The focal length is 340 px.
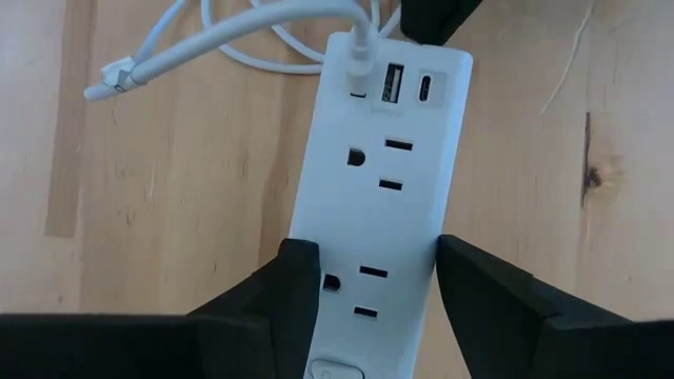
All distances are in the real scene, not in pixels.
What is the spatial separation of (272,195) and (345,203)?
0.05m

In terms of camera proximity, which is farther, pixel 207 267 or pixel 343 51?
pixel 207 267

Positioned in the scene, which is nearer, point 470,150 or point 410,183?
point 410,183

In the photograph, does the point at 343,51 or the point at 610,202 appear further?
the point at 610,202

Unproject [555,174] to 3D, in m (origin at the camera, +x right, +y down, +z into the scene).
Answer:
(0.087, -0.008, 0.137)

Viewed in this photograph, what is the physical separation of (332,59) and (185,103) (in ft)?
0.26

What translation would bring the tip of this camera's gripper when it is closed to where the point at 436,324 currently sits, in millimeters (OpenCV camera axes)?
(29, 34, 29)

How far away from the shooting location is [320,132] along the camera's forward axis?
10.1cm

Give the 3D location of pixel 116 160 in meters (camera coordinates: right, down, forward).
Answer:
(-0.099, -0.015, 0.149)

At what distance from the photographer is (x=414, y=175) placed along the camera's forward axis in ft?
0.32

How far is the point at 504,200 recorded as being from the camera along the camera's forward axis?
138mm

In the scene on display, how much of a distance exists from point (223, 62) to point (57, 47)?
0.08 metres

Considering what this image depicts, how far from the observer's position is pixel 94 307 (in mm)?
149

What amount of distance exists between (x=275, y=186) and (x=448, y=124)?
0.251ft

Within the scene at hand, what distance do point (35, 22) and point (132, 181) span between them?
85 mm

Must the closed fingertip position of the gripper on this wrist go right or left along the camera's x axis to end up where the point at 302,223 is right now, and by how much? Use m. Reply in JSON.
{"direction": "left", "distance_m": 0.021}

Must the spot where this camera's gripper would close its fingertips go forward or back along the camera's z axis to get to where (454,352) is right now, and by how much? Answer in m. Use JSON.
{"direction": "back", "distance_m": 0.028}

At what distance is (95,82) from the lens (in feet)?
0.49

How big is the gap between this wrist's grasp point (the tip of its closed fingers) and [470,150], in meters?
0.06

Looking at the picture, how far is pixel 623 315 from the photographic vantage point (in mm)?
134

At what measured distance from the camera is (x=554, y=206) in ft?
0.45

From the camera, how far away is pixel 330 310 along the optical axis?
0.325 ft

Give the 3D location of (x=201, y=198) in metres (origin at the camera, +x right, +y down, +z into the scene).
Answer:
(-0.060, 0.002, 0.147)

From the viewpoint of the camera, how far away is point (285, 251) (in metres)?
0.09

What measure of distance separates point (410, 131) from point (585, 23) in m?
0.10
